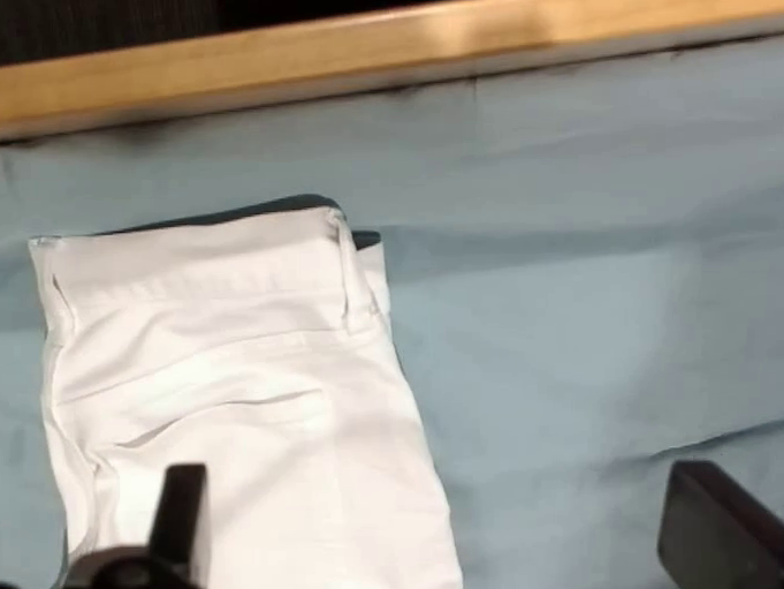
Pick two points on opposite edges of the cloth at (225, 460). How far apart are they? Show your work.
Real span ≈ 21.0 cm
Edge pixels: (55, 480), (422, 438)
Apparent span = √((422 - 55)² + (480 - 438)²) = 369 px
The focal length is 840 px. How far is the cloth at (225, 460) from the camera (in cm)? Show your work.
Depth = focal length · real span / apparent span = 840 · 21.0 / 369 = 47.8 cm
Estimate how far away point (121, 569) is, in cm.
11.4
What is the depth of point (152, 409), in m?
0.450
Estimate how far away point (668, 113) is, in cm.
41.4
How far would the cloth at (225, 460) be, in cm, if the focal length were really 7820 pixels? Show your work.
Depth = focal length · real span / apparent span = 7820 · 21.0 / 369 = 445.0 cm
